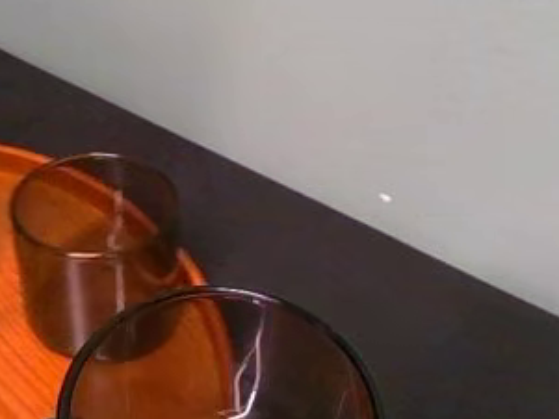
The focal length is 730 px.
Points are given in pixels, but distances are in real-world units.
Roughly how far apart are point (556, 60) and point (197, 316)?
205mm

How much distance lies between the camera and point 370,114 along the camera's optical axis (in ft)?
1.230

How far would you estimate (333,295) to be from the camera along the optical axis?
346 millimetres

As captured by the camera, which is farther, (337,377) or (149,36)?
(149,36)

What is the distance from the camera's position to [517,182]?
347mm

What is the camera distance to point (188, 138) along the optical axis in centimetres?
45.7

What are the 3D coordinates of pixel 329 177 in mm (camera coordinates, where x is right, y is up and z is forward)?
(26, 18, 407)

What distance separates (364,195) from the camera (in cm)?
39.9

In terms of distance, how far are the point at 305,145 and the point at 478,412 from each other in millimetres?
171

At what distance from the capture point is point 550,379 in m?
0.320

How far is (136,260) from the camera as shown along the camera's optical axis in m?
0.268

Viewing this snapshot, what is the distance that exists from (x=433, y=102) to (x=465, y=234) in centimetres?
6.9

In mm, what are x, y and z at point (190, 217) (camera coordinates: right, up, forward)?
(-47, -4, 383)

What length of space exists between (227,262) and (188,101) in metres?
0.130

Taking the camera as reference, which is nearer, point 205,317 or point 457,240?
point 205,317

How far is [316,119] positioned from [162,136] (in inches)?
4.08

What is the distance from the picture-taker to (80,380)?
16.5 centimetres

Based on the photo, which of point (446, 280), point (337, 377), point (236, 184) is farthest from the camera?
point (236, 184)

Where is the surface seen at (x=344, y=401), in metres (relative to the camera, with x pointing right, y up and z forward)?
(0.015, -0.046, 0.177)

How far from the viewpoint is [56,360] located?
29.2 cm

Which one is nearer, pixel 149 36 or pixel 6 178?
pixel 6 178

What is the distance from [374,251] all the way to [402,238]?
28 millimetres

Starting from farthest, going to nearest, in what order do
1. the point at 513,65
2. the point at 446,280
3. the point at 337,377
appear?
1. the point at 446,280
2. the point at 513,65
3. the point at 337,377
